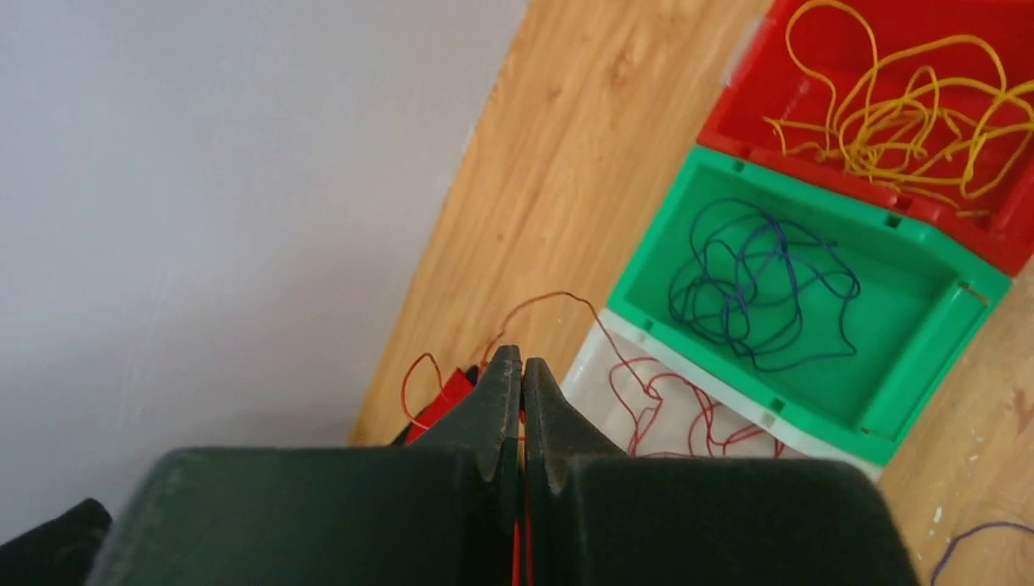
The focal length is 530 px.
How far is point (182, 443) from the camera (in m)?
0.48
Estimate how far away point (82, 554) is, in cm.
34.3
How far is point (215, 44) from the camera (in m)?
0.38
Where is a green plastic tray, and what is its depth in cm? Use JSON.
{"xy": [932, 275], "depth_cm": 29.5}
